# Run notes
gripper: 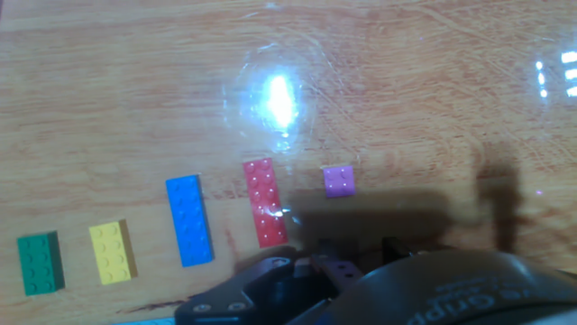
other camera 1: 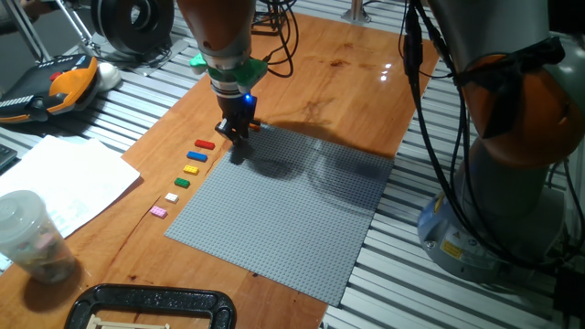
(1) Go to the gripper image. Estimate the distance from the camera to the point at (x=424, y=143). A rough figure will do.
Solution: 23 cm
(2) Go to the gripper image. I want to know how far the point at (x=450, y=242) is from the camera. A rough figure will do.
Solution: 24 cm
